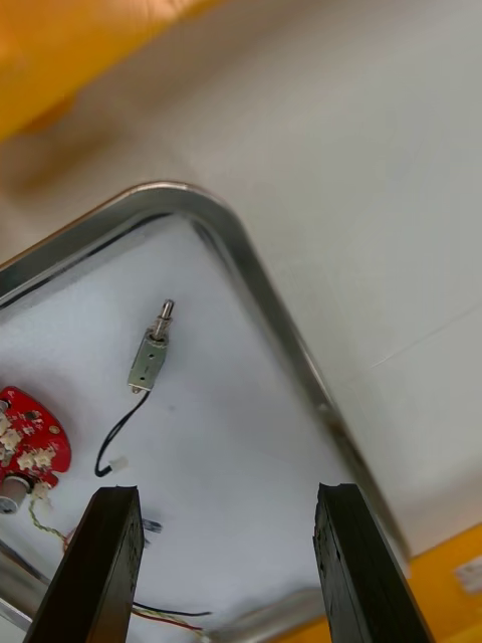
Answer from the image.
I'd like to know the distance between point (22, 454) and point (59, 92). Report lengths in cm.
~20.2 cm
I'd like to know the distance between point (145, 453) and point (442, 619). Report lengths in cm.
~26.8 cm
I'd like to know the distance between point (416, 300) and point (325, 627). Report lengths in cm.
~30.1 cm
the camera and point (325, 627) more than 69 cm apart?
no
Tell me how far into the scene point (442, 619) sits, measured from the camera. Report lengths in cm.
~30.4 cm
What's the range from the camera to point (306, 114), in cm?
~19.6 cm
